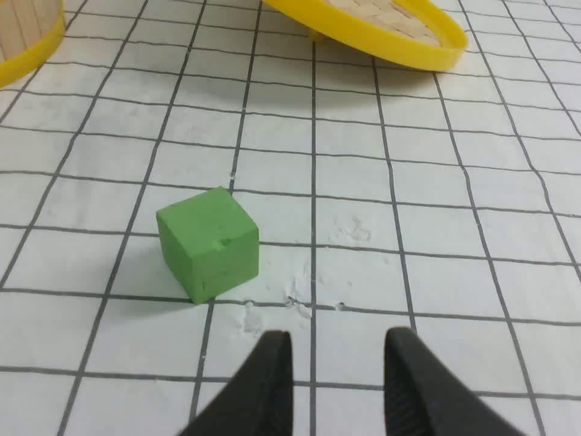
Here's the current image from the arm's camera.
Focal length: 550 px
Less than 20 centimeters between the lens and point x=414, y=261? nope
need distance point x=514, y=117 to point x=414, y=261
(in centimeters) 17.2 centimeters
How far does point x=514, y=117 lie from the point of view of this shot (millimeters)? 389 millimeters
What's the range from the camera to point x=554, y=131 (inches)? 14.9 inches
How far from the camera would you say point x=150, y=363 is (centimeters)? 23.3 centimeters
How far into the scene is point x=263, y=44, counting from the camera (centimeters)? 44.2 centimeters
